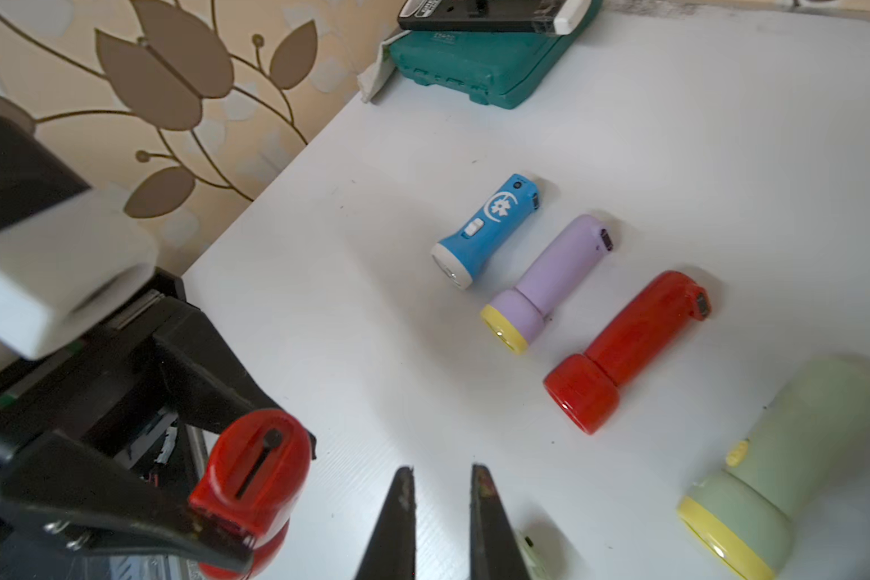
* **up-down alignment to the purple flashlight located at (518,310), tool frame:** 6 cm down
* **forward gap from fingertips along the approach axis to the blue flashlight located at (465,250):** 25 cm
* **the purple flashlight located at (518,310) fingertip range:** 21 cm
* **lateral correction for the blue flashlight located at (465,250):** right
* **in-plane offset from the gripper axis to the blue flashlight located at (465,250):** 2 cm to the right and 4 cm down
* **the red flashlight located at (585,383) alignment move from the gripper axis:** 9 cm to the right and 8 cm down
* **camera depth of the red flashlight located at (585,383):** 25 cm
